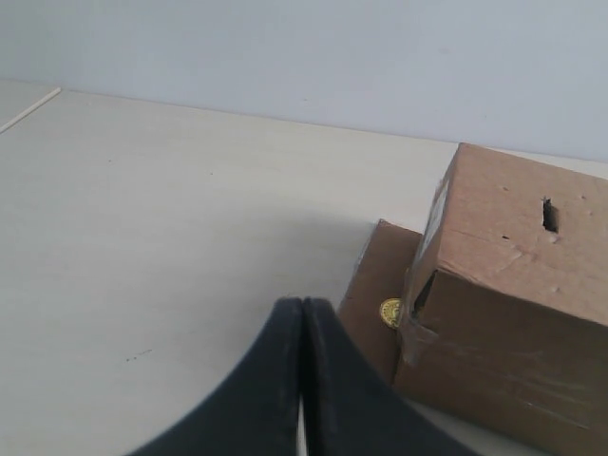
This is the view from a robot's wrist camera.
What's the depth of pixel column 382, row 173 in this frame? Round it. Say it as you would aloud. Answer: fifty-eight centimetres
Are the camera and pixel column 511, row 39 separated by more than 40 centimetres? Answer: yep
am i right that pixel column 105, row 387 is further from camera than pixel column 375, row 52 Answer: nope
